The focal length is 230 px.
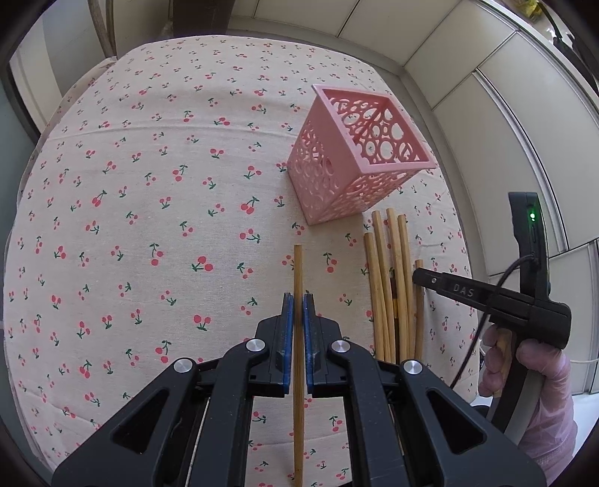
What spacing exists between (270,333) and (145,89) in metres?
0.31

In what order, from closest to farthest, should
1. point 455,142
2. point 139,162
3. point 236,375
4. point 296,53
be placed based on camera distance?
point 236,375, point 139,162, point 296,53, point 455,142

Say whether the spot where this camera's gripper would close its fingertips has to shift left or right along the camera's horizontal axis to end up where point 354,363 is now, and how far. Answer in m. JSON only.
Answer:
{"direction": "right", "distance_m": 0.018}

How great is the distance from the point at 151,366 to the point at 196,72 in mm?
331

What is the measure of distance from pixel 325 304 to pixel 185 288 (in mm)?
116

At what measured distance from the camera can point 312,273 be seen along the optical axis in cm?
19.8

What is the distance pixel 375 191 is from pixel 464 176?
0.77m

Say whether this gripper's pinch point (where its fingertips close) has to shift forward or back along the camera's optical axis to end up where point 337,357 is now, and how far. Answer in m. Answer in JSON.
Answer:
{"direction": "back", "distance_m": 0.058}

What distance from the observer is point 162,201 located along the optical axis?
0.562ft

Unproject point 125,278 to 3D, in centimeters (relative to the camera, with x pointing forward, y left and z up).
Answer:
(14.4, 13.8, -2.7)

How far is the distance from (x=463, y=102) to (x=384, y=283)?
0.90 meters

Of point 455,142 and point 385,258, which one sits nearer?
point 385,258

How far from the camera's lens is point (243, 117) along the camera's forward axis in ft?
0.72

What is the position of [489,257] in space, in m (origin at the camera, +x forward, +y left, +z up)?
(0.569, -0.627, -0.043)

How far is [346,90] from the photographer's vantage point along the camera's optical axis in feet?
0.45

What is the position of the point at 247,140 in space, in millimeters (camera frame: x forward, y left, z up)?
(215, 53, 107)

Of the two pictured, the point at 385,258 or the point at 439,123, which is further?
the point at 439,123

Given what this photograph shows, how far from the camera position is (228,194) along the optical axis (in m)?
0.19

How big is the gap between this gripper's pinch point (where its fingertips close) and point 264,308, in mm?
55

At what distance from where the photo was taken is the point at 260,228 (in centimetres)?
19.4

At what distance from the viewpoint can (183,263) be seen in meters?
0.17

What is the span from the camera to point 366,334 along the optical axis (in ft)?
0.65

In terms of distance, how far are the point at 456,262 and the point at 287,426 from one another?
0.29 metres

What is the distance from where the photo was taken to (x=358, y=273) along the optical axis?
0.694 ft

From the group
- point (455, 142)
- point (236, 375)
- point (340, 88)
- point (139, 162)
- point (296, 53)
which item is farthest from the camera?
point (455, 142)

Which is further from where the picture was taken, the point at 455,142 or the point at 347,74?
the point at 455,142

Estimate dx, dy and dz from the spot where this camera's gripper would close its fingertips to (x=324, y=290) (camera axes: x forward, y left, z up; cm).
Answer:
(6.6, -2.1, -0.4)
